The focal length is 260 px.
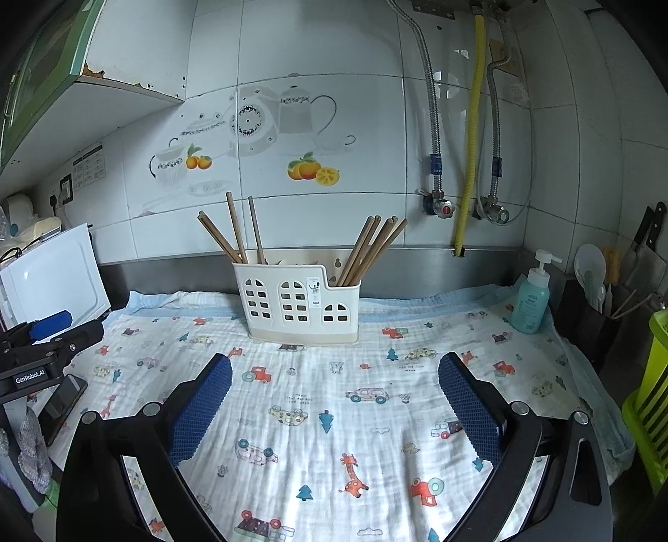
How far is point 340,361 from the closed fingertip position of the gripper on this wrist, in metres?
0.26

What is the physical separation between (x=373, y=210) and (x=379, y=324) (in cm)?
22.3

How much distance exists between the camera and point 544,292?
0.36 metres

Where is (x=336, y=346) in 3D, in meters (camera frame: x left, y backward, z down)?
(-0.005, -0.411, 0.102)

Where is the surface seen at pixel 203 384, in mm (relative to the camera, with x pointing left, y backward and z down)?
(48, -82, 37)

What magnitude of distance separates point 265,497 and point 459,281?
1.774 ft

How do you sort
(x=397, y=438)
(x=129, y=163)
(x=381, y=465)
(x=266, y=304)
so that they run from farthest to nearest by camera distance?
(x=129, y=163) → (x=266, y=304) → (x=397, y=438) → (x=381, y=465)

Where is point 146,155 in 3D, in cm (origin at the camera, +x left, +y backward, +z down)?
(43.2, -42.3, -29.8)

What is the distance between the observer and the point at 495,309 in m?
0.47

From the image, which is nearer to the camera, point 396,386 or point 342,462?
point 342,462

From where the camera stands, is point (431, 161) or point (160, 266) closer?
point (431, 161)

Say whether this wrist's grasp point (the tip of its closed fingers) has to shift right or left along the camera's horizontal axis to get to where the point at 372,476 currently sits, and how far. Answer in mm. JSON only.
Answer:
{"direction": "right", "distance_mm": 39}

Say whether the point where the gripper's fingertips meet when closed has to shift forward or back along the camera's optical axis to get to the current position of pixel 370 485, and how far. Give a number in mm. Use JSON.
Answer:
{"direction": "forward", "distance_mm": 70}

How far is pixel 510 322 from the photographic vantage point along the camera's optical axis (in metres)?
0.43

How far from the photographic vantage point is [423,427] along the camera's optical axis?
25.8 cm

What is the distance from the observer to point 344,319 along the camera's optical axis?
0.39m

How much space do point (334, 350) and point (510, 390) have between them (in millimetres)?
285

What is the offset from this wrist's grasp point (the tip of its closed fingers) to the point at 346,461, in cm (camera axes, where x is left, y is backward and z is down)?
(-1.3, -9.8, 15.4)

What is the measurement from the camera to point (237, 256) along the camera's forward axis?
14.37 inches

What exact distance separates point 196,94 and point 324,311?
0.52 m

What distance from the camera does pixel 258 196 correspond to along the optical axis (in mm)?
481

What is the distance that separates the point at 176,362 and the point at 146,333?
14.6cm

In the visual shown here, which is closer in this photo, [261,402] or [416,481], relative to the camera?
[416,481]

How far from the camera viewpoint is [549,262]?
34.5 centimetres

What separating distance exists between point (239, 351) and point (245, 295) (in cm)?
9.4

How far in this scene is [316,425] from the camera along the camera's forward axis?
27.3 centimetres

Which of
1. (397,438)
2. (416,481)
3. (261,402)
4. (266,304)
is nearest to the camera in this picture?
(416,481)
